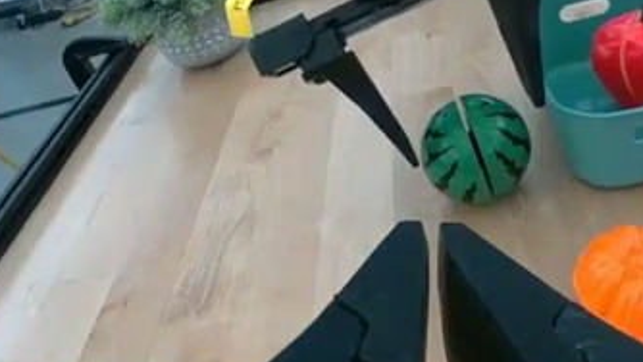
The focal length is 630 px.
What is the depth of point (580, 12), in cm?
43.4
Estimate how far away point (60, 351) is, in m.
0.36
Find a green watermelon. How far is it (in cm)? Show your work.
Location: (478, 141)
Edge pixels: (422, 149), (530, 149)
Size in pixels = 530 - 422 = 108 px
Real size: about 5.9 cm
Distance from the camera = focal length * real size / size in pixels = 630 * 5.9 / 108 = 34.4 cm
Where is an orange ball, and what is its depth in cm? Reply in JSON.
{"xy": [640, 284], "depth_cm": 25.2}
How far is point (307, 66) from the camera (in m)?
0.31
